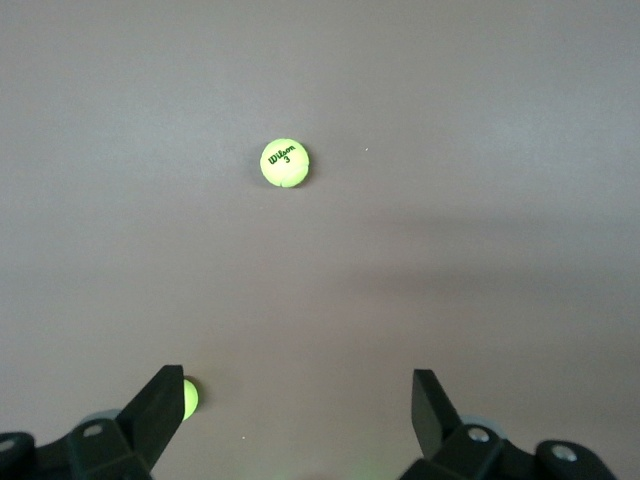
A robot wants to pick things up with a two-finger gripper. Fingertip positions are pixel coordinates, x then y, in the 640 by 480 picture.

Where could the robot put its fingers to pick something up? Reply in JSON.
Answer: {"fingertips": [[279, 192], [292, 133]]}

